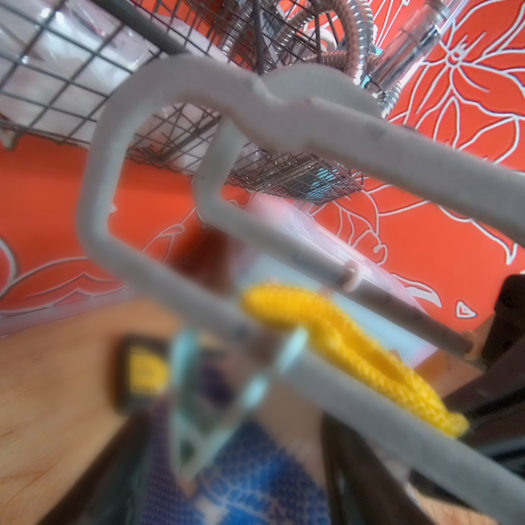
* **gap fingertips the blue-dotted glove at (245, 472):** 0.6 inches.
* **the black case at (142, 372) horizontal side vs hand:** Left.
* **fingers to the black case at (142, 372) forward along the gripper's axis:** 7.3 inches.
